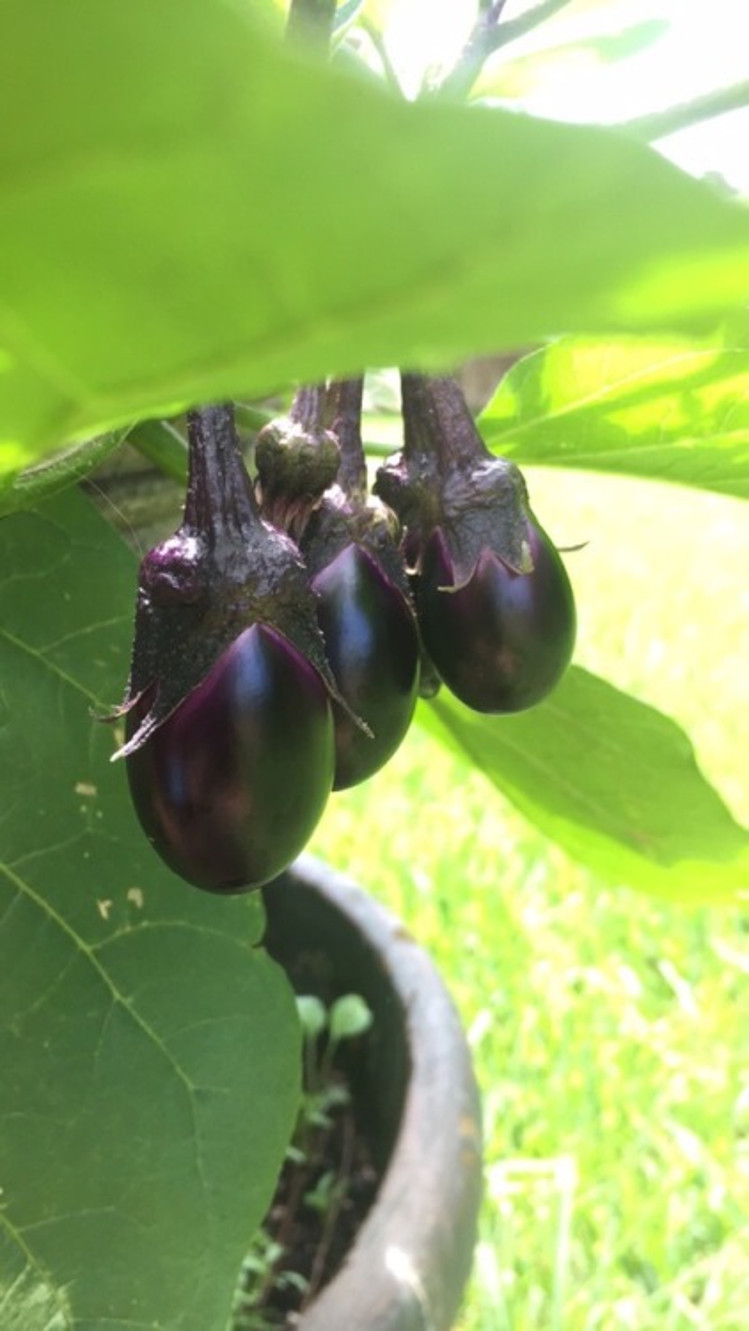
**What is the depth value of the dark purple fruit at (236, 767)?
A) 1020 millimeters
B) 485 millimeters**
B

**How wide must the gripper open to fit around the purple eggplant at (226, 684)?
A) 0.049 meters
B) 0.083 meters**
A

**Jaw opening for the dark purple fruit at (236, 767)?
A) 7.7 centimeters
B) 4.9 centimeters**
B

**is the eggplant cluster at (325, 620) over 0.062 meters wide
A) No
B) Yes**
B

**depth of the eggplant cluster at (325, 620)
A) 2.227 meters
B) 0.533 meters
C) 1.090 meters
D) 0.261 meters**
B

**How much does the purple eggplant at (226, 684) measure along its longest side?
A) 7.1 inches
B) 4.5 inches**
B

